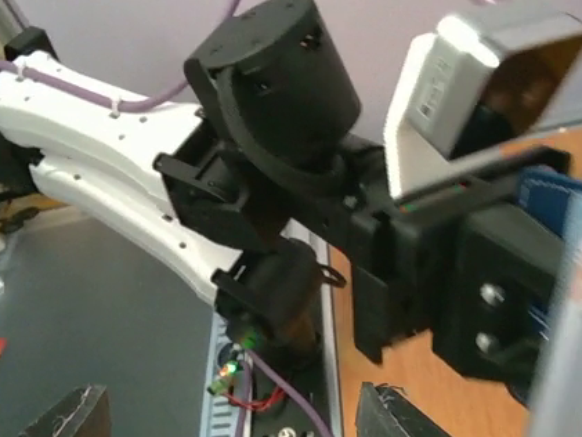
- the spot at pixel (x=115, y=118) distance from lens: 0.352m
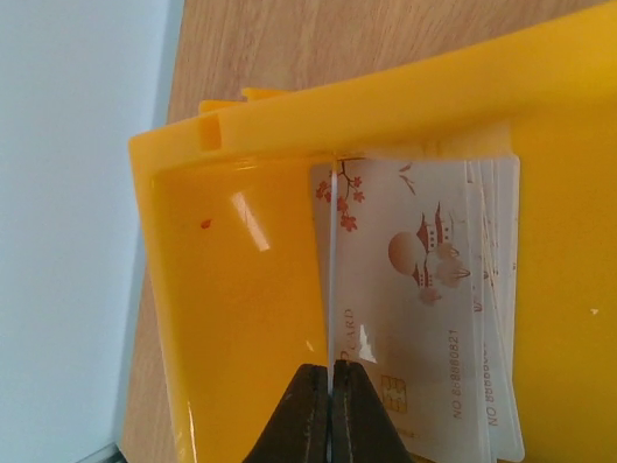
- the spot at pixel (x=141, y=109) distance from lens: 0.258m
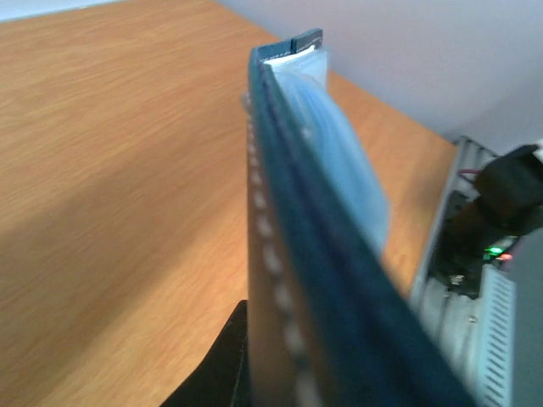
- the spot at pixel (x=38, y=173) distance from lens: 0.358m
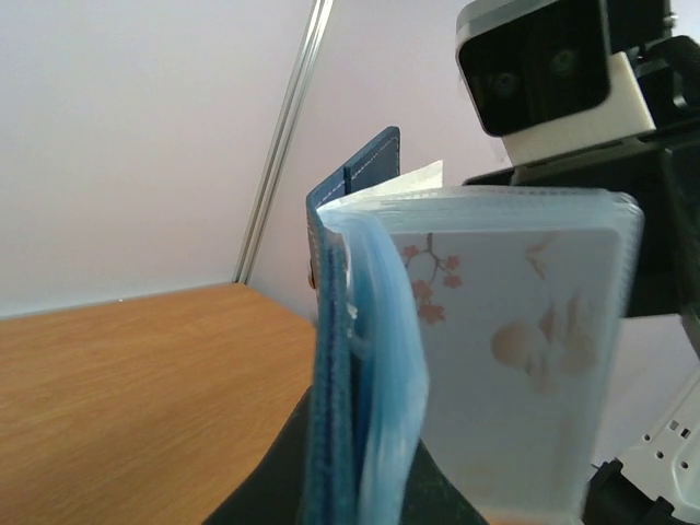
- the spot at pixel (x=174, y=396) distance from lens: 0.534m
